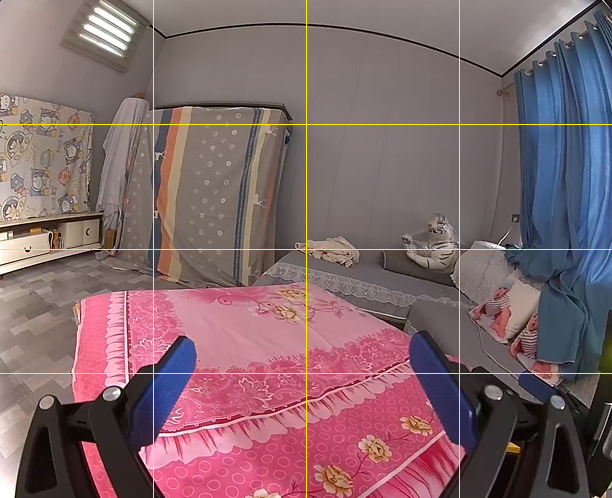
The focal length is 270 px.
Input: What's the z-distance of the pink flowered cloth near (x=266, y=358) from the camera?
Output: 0.47 meters
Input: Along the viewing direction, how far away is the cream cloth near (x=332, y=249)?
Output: 2.13 meters
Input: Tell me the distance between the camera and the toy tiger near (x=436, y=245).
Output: 2.24 meters
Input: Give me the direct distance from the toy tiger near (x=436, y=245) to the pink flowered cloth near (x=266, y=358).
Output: 2.18 meters
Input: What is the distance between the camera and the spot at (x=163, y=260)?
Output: 2.28 meters
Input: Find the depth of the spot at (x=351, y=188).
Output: 2.49 meters
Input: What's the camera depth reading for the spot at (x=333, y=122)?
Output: 2.43 meters
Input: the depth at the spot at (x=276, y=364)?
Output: 0.46 meters
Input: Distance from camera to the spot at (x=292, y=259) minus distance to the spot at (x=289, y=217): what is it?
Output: -0.70 meters
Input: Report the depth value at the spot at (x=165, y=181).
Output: 2.20 meters
